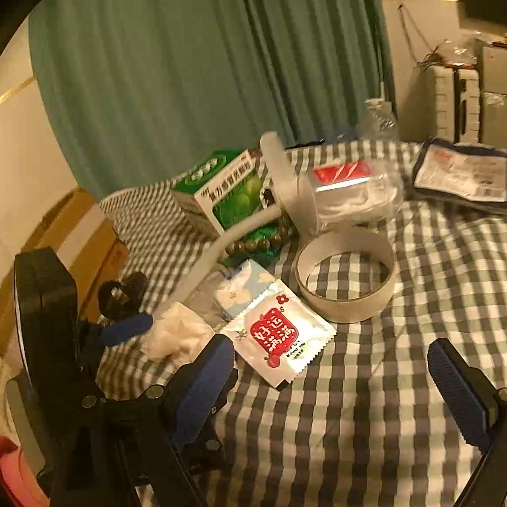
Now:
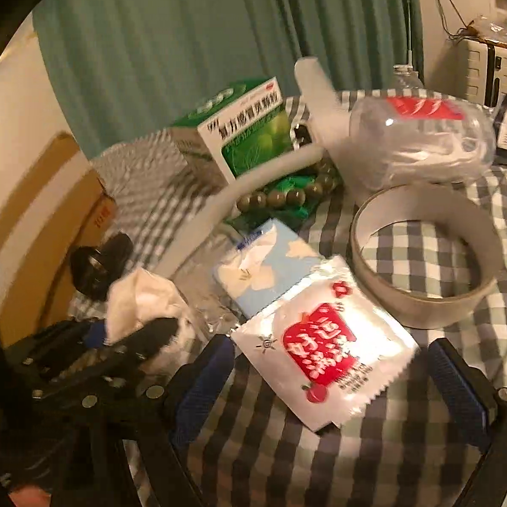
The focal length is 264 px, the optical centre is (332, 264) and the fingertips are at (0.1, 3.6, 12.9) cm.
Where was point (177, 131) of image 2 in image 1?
[179, 195]
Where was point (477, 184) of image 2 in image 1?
[396, 219]
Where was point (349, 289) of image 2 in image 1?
[287, 298]
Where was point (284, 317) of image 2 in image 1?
[251, 318]
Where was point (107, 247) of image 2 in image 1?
[128, 281]
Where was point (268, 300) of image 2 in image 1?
[244, 308]
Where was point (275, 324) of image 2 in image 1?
[246, 322]
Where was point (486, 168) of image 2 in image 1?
[400, 206]
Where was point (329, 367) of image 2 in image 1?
[278, 344]
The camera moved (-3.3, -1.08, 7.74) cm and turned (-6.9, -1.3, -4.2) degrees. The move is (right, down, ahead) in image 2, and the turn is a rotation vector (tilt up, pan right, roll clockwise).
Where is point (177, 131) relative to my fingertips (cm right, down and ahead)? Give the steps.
Same point in image 1: (179, 195)
Lens distortion: too large to triangulate
Depth: about 18.0 cm
Right of the camera: about -13.6 cm
Down from the camera: about -11.7 cm
From the fingertips = (right, down, depth) - fingertips = (-13.6, -11.7, 18.0) - (0.1, 3.6, 12.9) = (-13.7, -15.3, 5.1) cm
Would the fingertips close on that exact spot? no
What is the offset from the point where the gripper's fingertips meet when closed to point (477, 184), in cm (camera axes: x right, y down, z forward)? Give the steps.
Same point in image 1: (396, 219)
Lens distortion: too large to triangulate
Depth: about 16.6 cm
Right of the camera: about 10.7 cm
Down from the camera: about -5.9 cm
From the fingertips = (right, down, depth) - fingertips = (10.7, -5.9, 16.6) - (0.1, 3.6, 12.9) = (10.6, -9.5, 3.7) cm
Would the fingertips close on that exact spot? no
